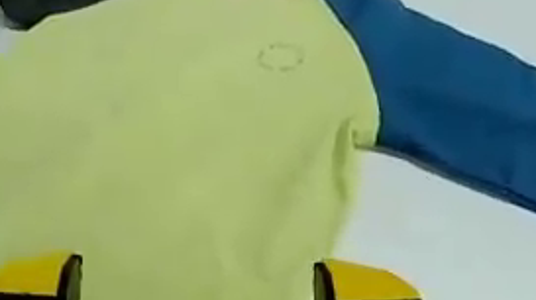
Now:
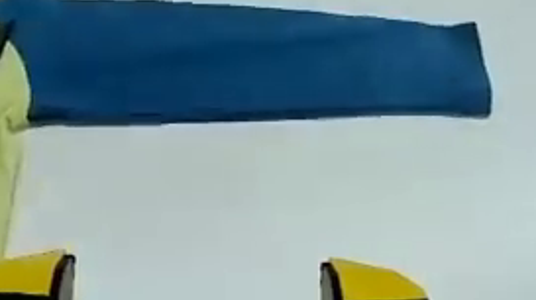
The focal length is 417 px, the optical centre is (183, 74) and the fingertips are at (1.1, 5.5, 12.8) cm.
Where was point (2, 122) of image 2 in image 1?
[350, 134]
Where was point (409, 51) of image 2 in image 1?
out of view
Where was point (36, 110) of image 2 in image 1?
[386, 134]
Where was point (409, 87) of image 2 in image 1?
out of view
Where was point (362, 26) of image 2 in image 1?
out of view
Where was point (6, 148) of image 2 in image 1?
[351, 168]
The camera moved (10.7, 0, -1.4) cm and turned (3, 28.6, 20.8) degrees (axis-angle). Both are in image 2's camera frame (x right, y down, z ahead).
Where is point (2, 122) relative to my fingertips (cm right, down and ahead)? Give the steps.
Same point in image 1: (350, 134)
Lens distortion: too large to triangulate
Depth ≈ 25.6 cm
Right of the camera ≈ -12.0 cm
Down from the camera ≈ 3.2 cm
Offset = (right, down, depth) − fingertips = (-12.0, 3.2, 25.6) − (1.1, 5.5, 12.8) = (-13.1, -2.3, 12.8) cm
Would the fingertips close on that exact spot? no
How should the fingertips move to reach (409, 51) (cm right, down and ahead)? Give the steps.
Same point in image 1: out of view, so can't triangulate
Depth ≈ 25.9 cm
Right of the camera ≈ 15.7 cm
Down from the camera ≈ -1.6 cm
Offset = (right, down, depth) − fingertips = (15.7, -1.6, 25.9) − (1.1, 5.5, 12.8) = (14.6, -7.1, 13.1) cm
Would the fingertips close on that exact spot? no
